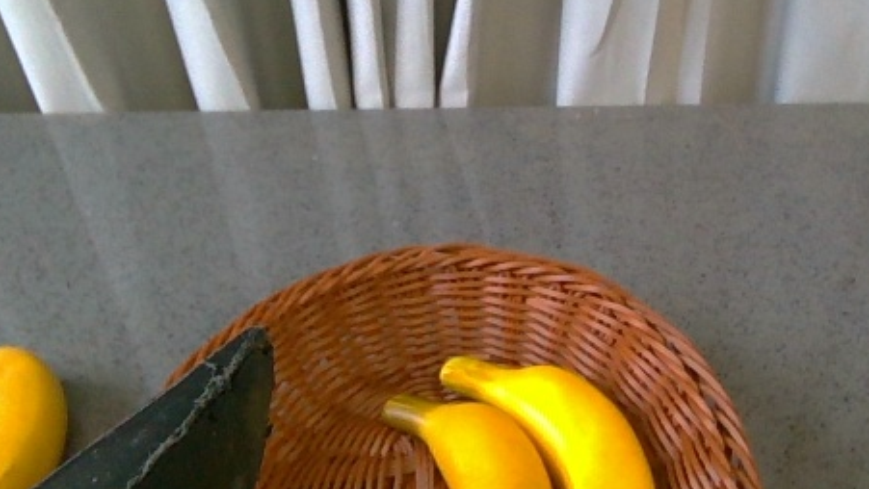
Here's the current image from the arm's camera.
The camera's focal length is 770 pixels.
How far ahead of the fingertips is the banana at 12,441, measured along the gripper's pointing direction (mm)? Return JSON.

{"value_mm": 154}

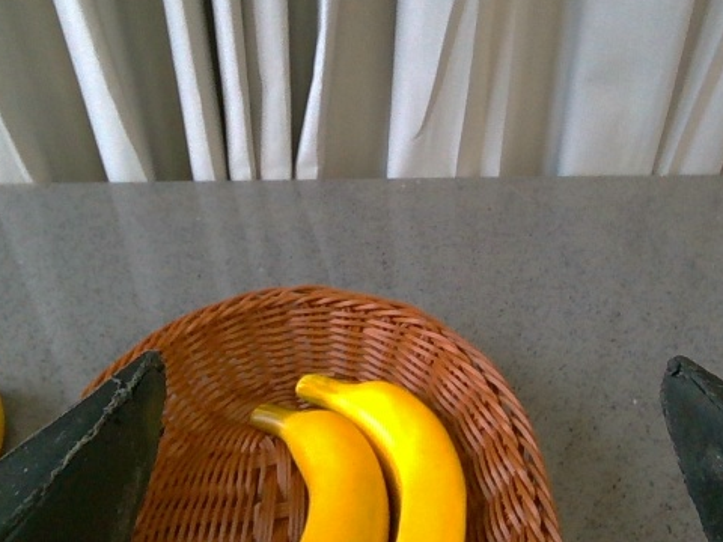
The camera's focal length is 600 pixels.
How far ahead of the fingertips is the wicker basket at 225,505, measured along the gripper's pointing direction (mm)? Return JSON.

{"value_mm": 130}

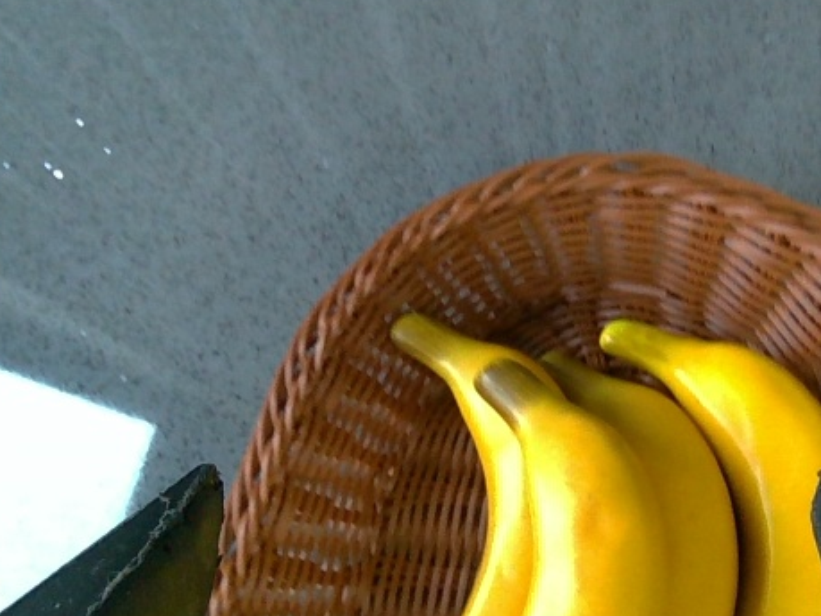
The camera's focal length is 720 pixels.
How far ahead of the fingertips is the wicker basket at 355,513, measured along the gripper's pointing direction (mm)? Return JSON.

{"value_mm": 132}

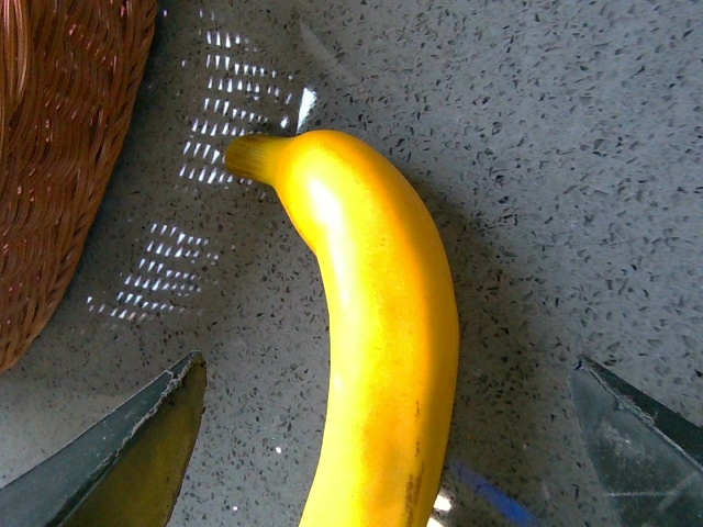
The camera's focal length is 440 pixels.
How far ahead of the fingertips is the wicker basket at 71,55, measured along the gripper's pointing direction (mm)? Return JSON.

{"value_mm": 83}

